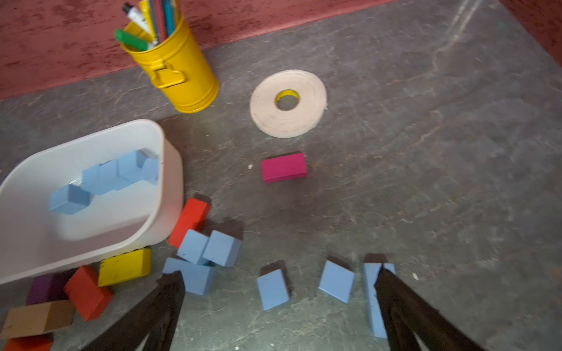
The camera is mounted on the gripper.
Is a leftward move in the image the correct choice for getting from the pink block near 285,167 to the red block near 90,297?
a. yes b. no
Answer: a. yes
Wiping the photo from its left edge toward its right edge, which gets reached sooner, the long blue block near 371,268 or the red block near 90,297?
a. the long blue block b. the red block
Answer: b. the red block
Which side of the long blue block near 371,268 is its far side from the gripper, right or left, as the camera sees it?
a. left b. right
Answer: b. right
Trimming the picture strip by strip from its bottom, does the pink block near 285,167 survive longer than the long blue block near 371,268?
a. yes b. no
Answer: a. yes
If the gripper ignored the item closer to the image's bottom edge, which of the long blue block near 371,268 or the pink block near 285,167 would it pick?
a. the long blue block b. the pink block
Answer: b. the pink block
